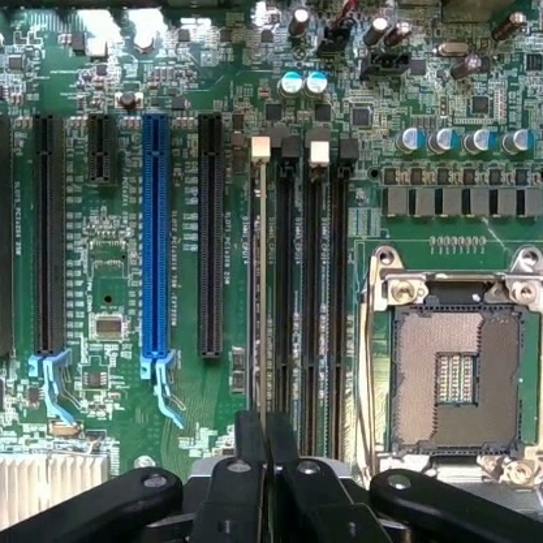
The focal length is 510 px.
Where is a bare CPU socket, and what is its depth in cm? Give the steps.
Pixel: (459, 374)
Opposite edges: (455, 453), (458, 306)
Size in the image = √((458 - 455)² + (453 - 306)²) = 147 px
Physical size ≈ 5.8 cm
Depth = focal length · physical size / size in the image = 510 · 5.8 / 147 = 20.1 cm
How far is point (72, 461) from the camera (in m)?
0.197
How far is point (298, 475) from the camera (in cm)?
10.0
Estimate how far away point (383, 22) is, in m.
0.185
